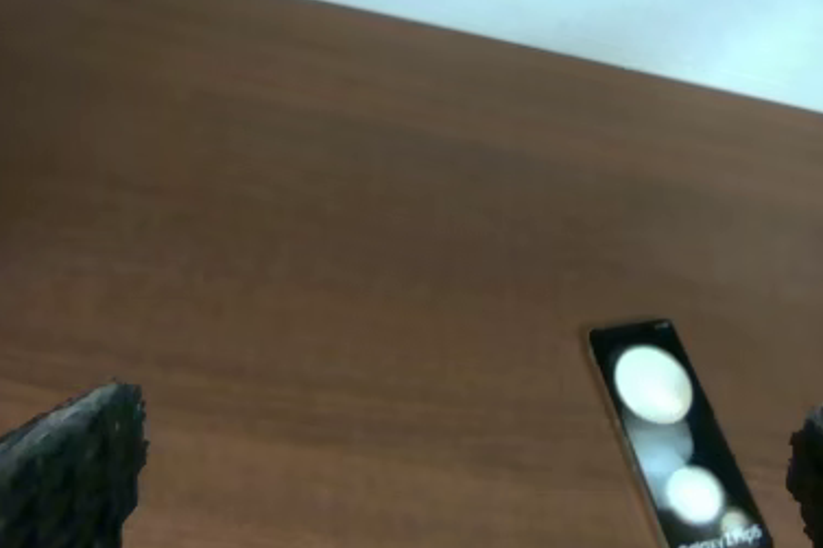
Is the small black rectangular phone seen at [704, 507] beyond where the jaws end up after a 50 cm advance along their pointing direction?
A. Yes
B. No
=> B
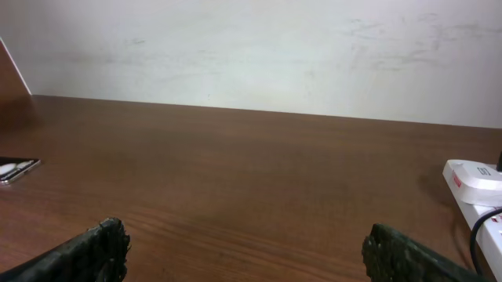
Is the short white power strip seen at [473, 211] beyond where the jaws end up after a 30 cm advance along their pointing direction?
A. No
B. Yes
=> A
